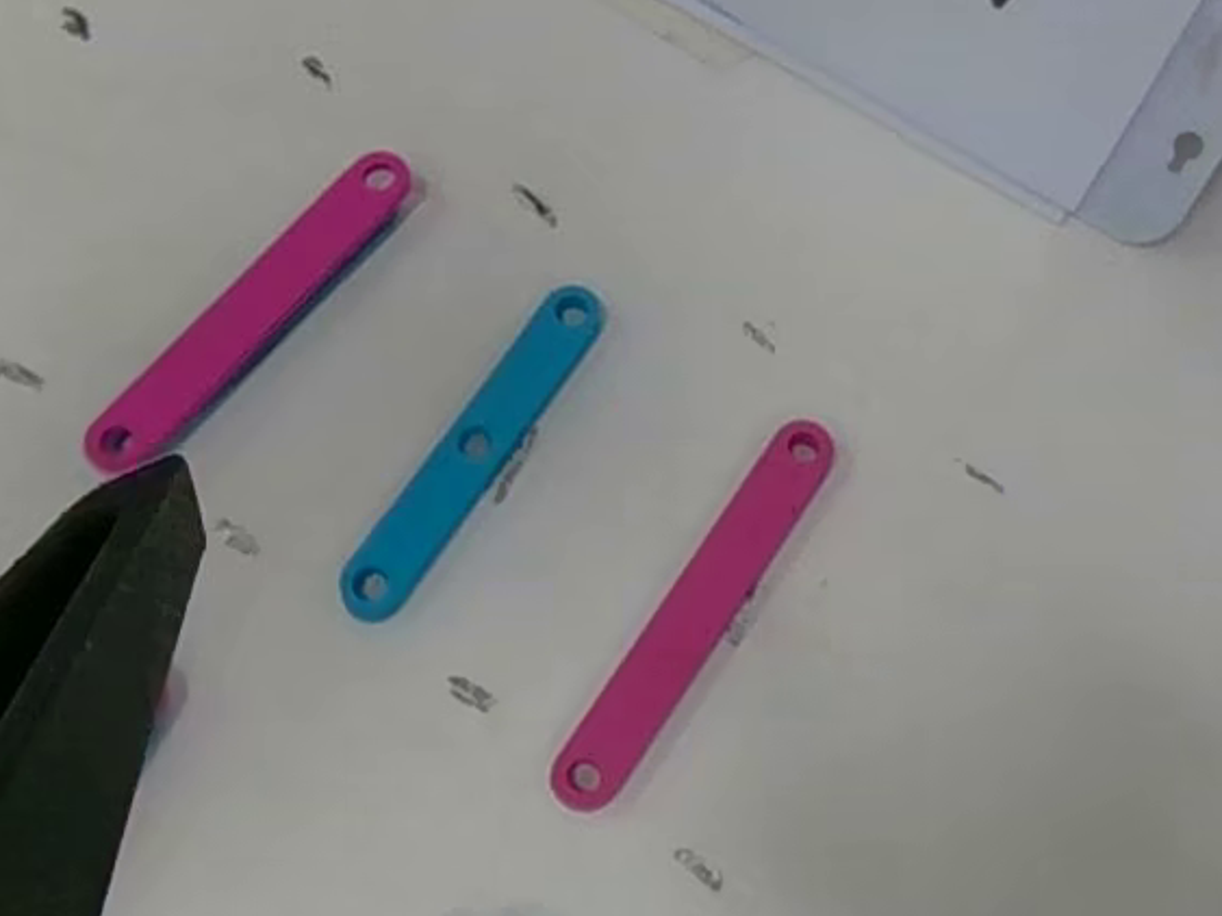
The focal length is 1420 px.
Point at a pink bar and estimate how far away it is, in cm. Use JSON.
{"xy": [715, 587], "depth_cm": 38.8}
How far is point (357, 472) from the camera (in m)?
0.409
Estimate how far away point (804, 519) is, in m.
0.402
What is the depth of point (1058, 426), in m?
0.412
